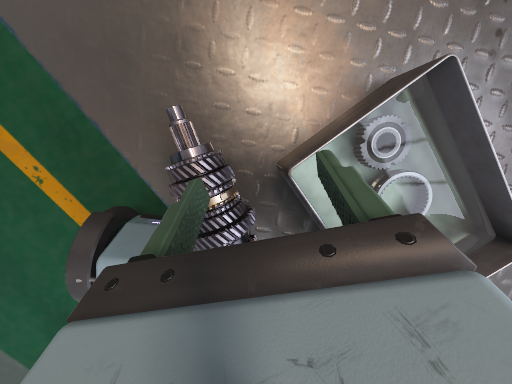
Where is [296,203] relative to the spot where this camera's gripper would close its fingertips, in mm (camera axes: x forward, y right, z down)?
(143, 57, 28)

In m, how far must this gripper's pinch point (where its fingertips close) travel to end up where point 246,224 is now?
0.084

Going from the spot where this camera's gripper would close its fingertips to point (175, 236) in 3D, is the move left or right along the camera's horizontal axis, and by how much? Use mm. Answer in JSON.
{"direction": "left", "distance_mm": 44}

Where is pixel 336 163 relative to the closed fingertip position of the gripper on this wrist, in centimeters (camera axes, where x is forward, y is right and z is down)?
(-3.2, 4.6, -0.5)

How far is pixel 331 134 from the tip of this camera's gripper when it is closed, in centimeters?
10.7

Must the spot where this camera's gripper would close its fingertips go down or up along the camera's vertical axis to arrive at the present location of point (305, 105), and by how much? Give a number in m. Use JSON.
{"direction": "up", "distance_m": 0.102}

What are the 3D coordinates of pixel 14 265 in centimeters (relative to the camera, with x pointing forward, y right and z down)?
(96.5, -115.8, 35.2)

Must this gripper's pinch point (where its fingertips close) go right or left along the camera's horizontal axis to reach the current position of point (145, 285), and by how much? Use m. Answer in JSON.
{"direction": "left", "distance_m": 0.037}

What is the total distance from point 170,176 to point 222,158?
0.192ft

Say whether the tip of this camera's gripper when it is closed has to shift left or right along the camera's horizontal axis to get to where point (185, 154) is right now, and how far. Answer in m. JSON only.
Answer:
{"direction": "left", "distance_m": 0.074}

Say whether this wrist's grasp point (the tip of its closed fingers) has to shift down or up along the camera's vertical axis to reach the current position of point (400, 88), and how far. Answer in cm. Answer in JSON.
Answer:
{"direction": "up", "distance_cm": 8.6}

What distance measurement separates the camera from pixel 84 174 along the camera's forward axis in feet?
2.899

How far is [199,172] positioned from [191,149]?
0.080 ft

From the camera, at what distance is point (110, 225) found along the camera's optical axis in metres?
0.695

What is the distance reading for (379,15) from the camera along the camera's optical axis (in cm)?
24.4

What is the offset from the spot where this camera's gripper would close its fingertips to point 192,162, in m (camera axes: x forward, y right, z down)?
(0.047, -0.065, -0.018)

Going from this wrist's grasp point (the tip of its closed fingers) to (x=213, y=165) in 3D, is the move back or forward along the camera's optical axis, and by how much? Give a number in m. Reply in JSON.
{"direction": "forward", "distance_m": 0.056}

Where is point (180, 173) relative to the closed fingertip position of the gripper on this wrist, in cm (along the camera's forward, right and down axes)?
(5.3, -8.0, -0.7)

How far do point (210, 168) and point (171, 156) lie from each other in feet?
0.143

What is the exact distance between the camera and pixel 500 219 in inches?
9.94
